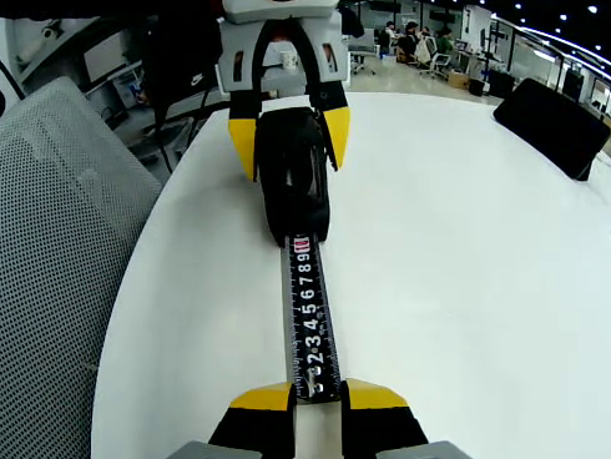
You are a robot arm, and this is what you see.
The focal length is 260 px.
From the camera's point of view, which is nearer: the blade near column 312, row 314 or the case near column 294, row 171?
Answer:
The blade
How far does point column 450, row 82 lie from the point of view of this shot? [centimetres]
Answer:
331 cm
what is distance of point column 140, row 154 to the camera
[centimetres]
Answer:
122 cm
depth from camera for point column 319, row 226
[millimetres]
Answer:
180 mm
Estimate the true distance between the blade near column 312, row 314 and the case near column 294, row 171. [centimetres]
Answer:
9 cm
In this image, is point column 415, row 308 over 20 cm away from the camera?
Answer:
No
